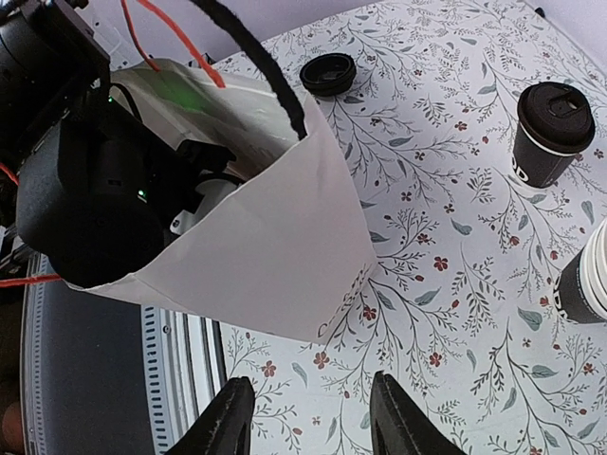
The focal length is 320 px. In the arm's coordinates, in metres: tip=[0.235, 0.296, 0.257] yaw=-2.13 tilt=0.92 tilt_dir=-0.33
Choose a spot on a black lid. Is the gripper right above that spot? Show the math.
Black lid: at (555, 114)
Spot straight below the gripper: (378, 372)
Offset right in the picture: about 0.213 m
Offset up in the picture: about 0.198 m
Picture right, in the arm's axes = (cos(yaw), sin(yaw)) = (cos(-2.13), sin(-2.13)) = (-0.531, -0.848)
Picture up, in the arm's axes = (-sin(yaw), cos(yaw)) = (0.848, -0.531)
Move = offset right * picture right + offset up * picture up = 0.213 * (-0.531, -0.848) + 0.198 * (0.848, -0.531) = (0.055, -0.286) m
Goal = tip + move = (0.235, 0.296) + (0.055, -0.286) = (0.290, 0.010) m
Distance to move = sqrt(0.055^2 + (-0.286)^2) = 0.291 m
Lined up (within 0.02 m)? 0.291 >= 0.02, so no
